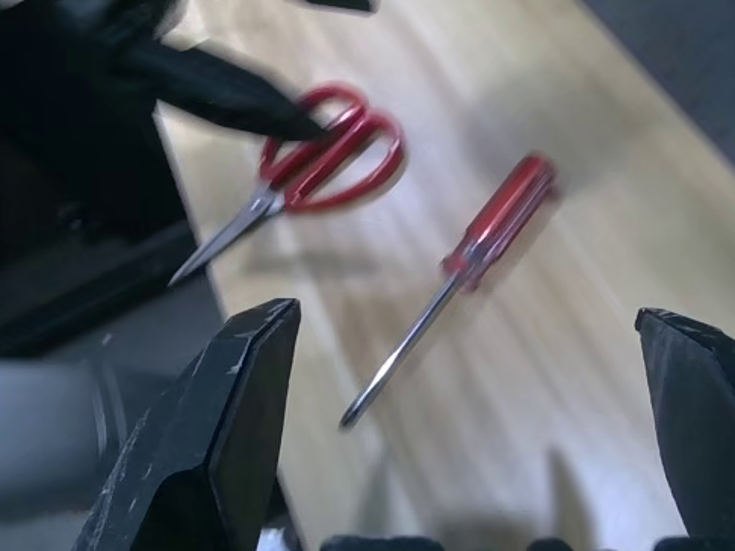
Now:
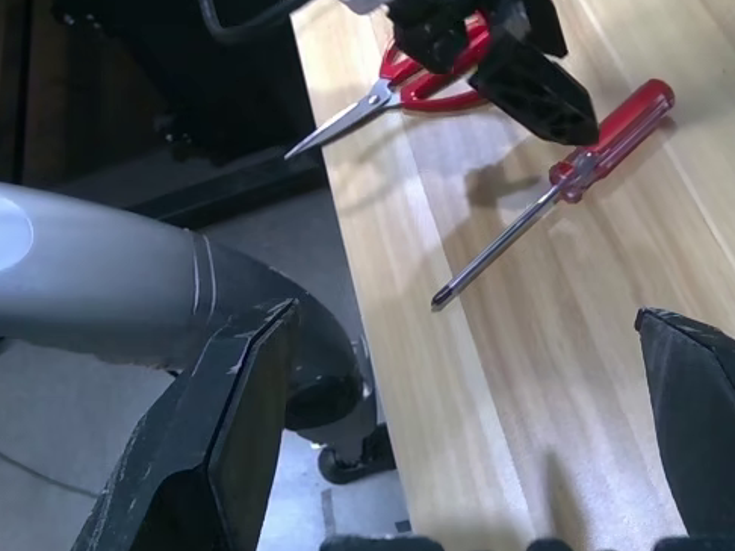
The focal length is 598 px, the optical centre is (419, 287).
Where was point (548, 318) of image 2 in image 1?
[461, 421]
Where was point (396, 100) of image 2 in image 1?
[280, 202]
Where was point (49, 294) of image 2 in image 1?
out of view
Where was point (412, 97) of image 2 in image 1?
[296, 197]
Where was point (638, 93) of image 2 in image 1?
[519, 167]
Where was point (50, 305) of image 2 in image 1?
out of view
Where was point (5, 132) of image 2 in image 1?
out of view
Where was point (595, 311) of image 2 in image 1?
[506, 406]
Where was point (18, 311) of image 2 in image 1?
out of view
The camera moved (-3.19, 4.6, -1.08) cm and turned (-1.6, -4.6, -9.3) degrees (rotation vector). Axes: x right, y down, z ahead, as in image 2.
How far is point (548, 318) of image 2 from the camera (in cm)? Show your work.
Match in image 1: (461, 421)
Lens distortion: small
With the camera's turn undone = (461, 421) rotated by (1.6, 4.6, 9.3) degrees = (488, 413)
Disparity in y = 413 - 318 = 95 px
Pixels from centre = 413 - 287 = 126 px
Depth = (focal length * move down - pixels from centre * move ahead) / disparity = (598 * 4.6 - 126 * (-1.08)) / 95 = (2750.8 - (-136.08)) / 95 = 2886.88 / 95 = 30.4 cm
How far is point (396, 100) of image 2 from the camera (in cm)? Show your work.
Match in image 1: (280, 202)
Lens distortion: small
With the camera's turn undone = (280, 202) rotated by (1.6, 4.6, 9.3) degrees = (346, 169)
Disparity in y = 169 - 100 = 69 px
Pixels from centre = 169 - 287 = -118 px
Depth = (focal length * move down - pixels from centre * move ahead) / disparity = (598 * 4.6 - (-118) * (-1.08)) / 69 = (2750.8 - 127.44) / 69 = 2623.36 / 69 = 38.0 cm
